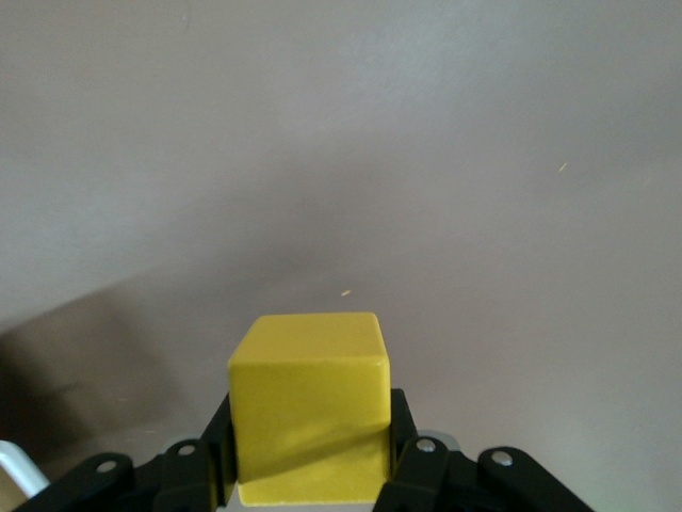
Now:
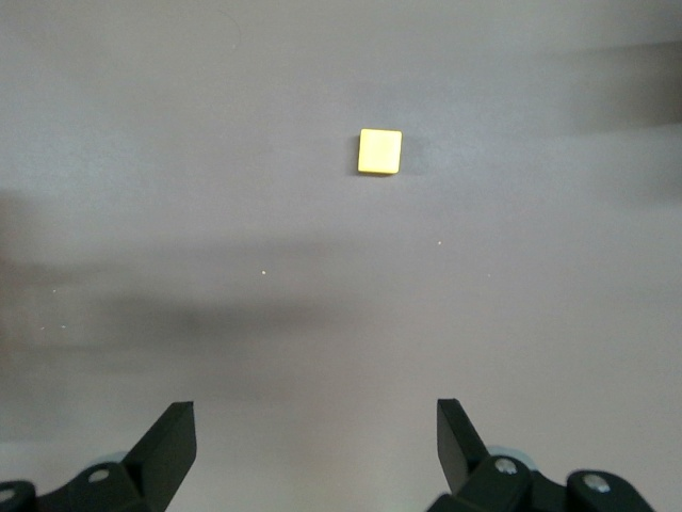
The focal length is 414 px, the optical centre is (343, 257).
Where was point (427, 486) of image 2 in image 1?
[635, 459]
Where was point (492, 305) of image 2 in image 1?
[663, 220]
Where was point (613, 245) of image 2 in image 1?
out of view
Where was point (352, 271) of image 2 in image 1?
[456, 249]
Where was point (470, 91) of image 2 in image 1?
out of view
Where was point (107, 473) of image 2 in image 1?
on the gripper
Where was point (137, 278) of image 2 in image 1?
[203, 355]
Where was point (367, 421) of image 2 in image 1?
[535, 414]
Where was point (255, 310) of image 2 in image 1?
hidden
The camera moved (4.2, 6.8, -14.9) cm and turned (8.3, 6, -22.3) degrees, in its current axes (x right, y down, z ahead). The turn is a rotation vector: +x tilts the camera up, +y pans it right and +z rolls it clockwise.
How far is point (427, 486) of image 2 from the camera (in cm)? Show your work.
In image 1: (635, 459)
Lens distortion: small
Corrected for the turn = (635, 459) rotated by (-8.3, -6, 22.3) degrees = (490, 619)
Parallax in y = 619 - 486 = 133 px
Pixels from centre = 619 - 257 = 362 px
Depth = (focal length * move down - pixels from centre * move ahead) / parallax = (414 * 6.8 - 362 * (-14.9)) / 133 = (2815.2 - (-5393.8)) / 133 = 8209 / 133 = 61.7 cm
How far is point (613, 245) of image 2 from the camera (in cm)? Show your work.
In image 1: out of view, so can't triangulate
Depth ~ 54.7 cm
